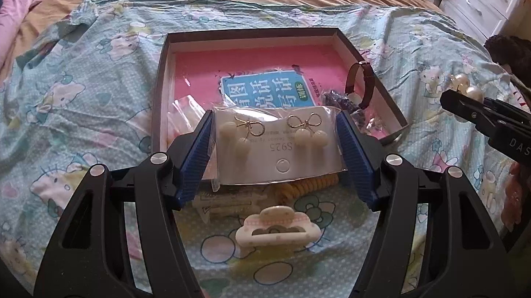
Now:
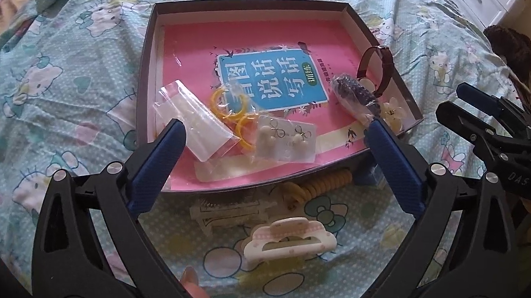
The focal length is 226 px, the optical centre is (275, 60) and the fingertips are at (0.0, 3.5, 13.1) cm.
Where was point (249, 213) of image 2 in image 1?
[242, 204]
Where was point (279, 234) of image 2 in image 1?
[268, 222]
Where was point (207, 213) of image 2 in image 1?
[206, 201]
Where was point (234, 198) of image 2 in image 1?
[230, 190]
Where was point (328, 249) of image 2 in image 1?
[312, 238]
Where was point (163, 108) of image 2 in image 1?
[175, 117]
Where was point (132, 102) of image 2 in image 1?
[147, 114]
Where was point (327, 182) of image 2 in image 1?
[314, 182]
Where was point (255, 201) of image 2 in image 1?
[248, 193]
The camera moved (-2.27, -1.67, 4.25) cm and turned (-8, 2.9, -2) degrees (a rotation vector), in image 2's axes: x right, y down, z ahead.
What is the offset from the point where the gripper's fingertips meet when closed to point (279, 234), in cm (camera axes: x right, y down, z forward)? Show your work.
Match in image 1: (268, 222)
Lens distortion: too large to triangulate
Estimated depth ~ 13.7 cm
Right of the camera ~ 0.3 cm
Down from the camera ~ 13.6 cm
Offset = (right, down, depth) - fingertips = (0.3, 13.6, 13.7) - (0.0, 3.5, 13.1) = (0.3, 10.1, 0.6) cm
If I closed now, would that point be between the fingertips? no
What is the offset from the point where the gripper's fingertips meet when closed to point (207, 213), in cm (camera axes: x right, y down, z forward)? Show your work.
Match in image 1: (206, 201)
Lens distortion: too large to triangulate
Estimated depth ~ 13.9 cm
Right of the camera ~ -5.2 cm
Down from the camera ~ 11.8 cm
Offset = (right, down, depth) - fingertips = (-5.2, 11.8, 13.9) - (0.0, 3.5, 13.1) = (-5.2, 8.3, 0.8) cm
If I closed now, would that point be between the fingertips? no
